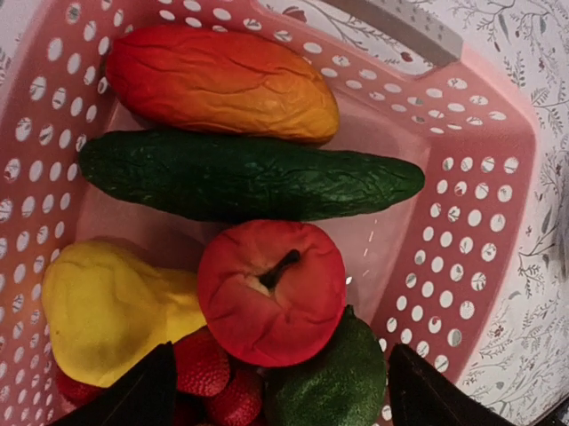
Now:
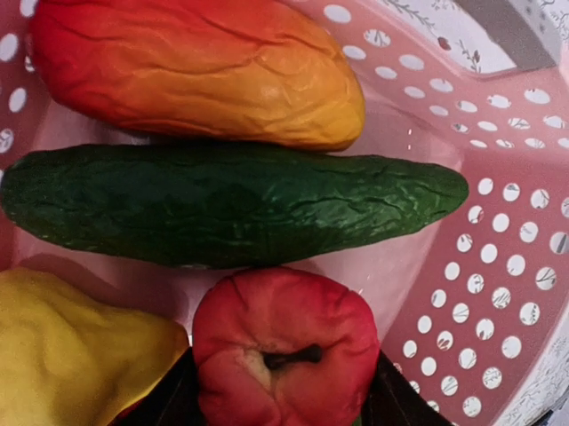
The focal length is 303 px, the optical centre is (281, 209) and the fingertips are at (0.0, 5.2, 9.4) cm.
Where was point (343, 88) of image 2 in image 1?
[320, 99]
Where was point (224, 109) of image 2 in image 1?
[243, 115]
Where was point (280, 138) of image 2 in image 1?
[279, 134]
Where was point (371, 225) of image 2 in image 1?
[343, 192]
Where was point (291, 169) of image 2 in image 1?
[285, 150]
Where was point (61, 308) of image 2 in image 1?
[127, 260]
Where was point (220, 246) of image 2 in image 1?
[239, 197]
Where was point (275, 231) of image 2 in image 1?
[275, 188]
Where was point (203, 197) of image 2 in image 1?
[228, 163]
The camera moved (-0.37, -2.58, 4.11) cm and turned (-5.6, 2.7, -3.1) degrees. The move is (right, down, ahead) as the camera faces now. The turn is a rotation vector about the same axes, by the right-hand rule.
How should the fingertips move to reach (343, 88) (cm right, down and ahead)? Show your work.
In image 1: (320, 99)
Lens distortion: small
Corrected for the turn = (320, 99) rotated by (5.6, -2.7, 3.1) degrees = (314, 67)
Shift in x = 314 - 343 = -29 px
Pixels from centre = 314 - 281 = 33 px
Depth = (focal length * move right - pixels from centre * move ahead) / shift = (303 * (-0.37) - 33 * 4.11) / (-29) = (-112.11 - 135.63) / (-29) = -247.74 / (-29) = 8.5 cm
Right of the camera ~ 1.9 cm
Down from the camera ~ -3.7 cm
Offset = (right, down, depth) - fingertips = (1.9, -3.7, 8.5) - (0.0, 5.2, 9.4) = (1.9, -8.9, -0.9) cm
Would closing now pinch that exact spot? no
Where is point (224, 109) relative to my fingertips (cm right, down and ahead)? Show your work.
In image 1: (243, 115)
Lens distortion: small
Corrected for the turn = (243, 115) rotated by (5.6, -2.7, 3.1) degrees = (233, 78)
Shift in y = 78 - 109 = -31 px
Pixels from centre = 78 - 209 = -131 px
Depth = (focal length * move down - pixels from centre * move ahead) / shift = (303 * (-2.58) - (-131) * 4.11) / (-31) = (-781.74 - (-538.41)) / (-31) = -243.33 / (-31) = 7.8 cm
Right of the camera ~ -1.6 cm
Down from the camera ~ -2.7 cm
Offset = (right, down, depth) - fingertips = (-1.6, -2.7, 7.8) - (0.0, 5.2, 9.4) = (-1.6, -7.9, -1.6) cm
Would closing now pinch that exact spot? no
